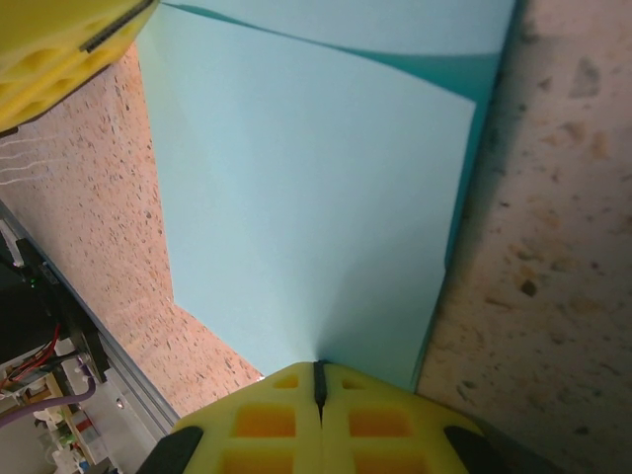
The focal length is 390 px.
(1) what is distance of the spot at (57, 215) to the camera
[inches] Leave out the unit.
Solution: 10.1
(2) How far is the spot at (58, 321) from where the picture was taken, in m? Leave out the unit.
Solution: 0.354
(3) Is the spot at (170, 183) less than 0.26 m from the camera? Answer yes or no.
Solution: yes
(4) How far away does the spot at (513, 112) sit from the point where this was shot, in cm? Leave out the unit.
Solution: 4.5
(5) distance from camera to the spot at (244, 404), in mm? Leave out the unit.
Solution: 69
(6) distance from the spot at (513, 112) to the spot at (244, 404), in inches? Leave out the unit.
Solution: 2.5
